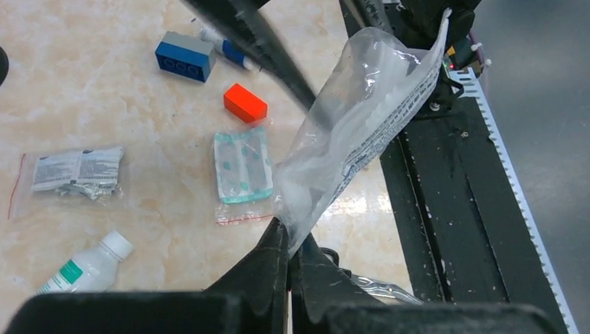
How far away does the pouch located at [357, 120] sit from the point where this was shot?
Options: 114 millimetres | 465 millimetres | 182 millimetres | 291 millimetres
114 millimetres

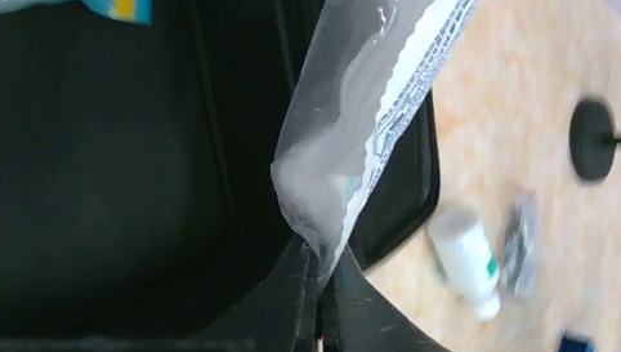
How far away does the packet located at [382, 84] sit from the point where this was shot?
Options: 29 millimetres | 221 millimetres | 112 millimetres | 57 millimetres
112 millimetres

